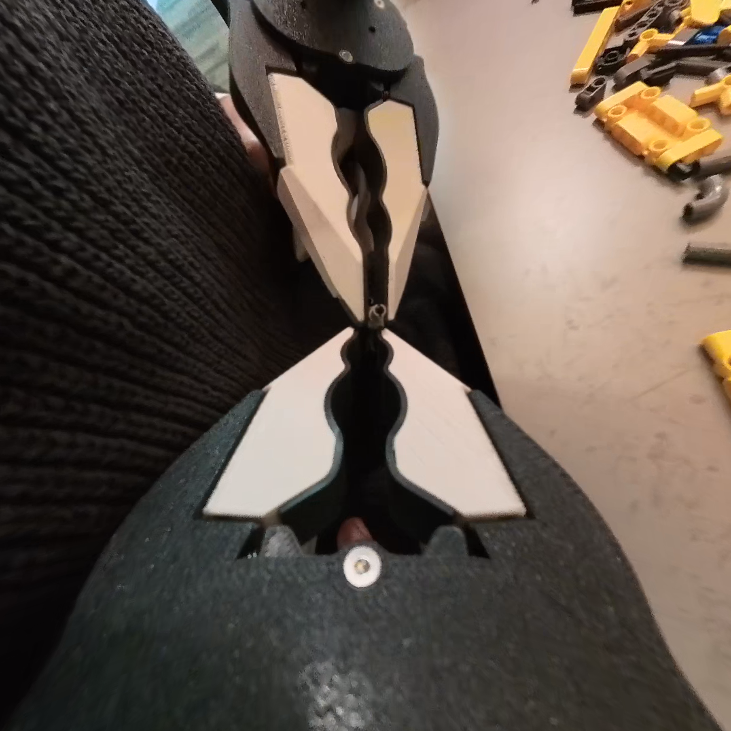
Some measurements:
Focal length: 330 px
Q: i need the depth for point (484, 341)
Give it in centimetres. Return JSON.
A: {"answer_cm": 15.9}
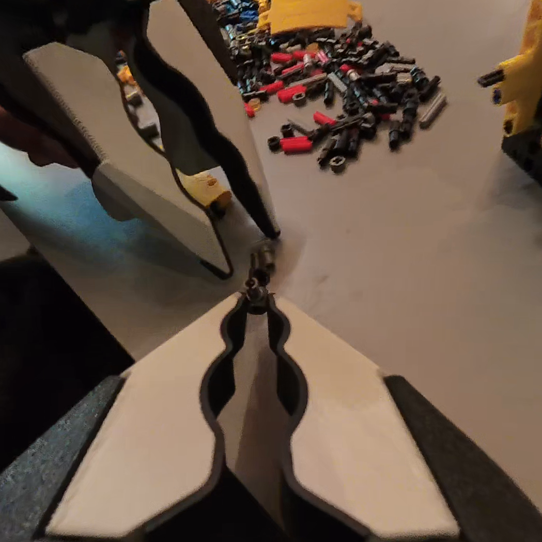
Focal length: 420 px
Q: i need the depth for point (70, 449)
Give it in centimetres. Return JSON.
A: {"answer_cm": 7.2}
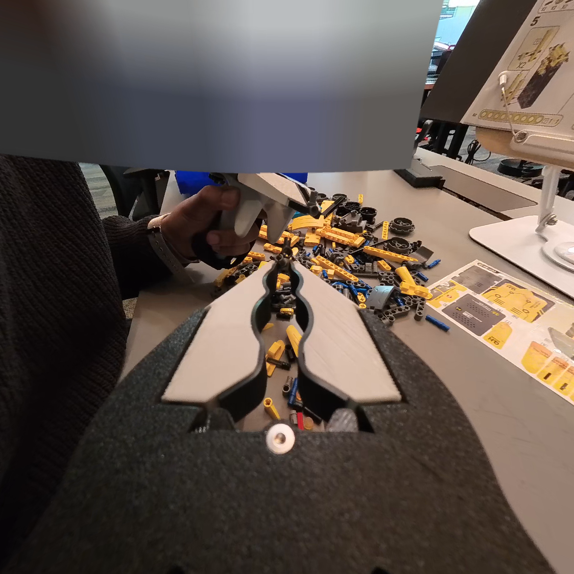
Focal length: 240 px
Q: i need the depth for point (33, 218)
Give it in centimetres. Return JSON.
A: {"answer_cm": 16.1}
